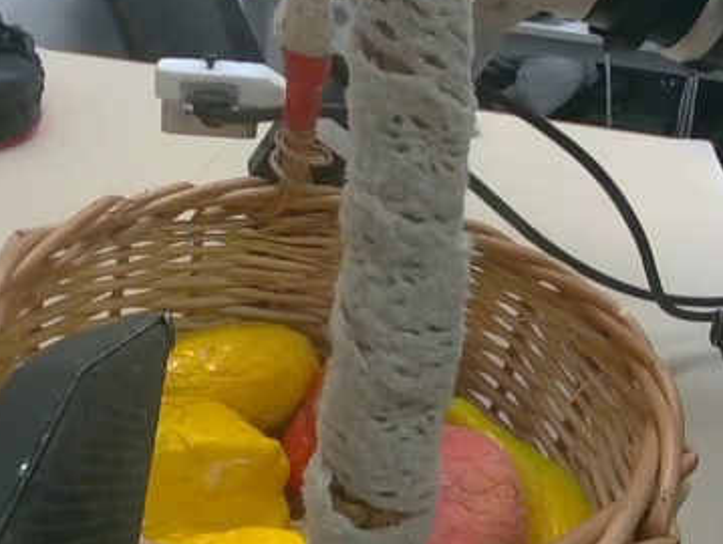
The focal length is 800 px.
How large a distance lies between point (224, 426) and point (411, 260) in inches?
6.21

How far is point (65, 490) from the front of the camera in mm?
67

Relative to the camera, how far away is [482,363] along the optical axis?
0.276 meters

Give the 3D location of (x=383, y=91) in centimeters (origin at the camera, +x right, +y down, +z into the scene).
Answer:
(0.2, -2.0, 8.9)

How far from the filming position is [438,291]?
93 millimetres

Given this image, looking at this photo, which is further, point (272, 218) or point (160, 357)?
point (272, 218)

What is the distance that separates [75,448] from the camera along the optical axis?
7.0 centimetres

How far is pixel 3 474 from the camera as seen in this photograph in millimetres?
62

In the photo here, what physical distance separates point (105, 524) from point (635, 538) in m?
0.105

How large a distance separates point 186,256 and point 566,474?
0.151 metres

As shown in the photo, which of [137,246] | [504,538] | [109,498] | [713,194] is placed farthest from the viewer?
[713,194]

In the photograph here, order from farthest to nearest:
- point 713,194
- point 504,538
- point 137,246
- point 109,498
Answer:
point 713,194 > point 137,246 > point 504,538 > point 109,498

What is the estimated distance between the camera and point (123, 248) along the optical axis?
0.883 feet

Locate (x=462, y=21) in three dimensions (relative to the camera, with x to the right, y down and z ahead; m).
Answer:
(0.011, -0.028, 0.090)

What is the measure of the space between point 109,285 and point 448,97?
0.666 feet

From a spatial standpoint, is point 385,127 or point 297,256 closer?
point 385,127

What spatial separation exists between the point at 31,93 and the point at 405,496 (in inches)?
22.78

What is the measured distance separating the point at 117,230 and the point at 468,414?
13.1 centimetres

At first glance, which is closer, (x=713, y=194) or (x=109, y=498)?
(x=109, y=498)

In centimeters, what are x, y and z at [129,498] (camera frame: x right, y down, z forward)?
(-2.6, 2.5, 8.7)

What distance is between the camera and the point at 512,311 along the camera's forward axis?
265 millimetres

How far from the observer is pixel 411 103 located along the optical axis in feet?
0.291

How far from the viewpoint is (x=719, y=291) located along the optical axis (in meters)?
0.467
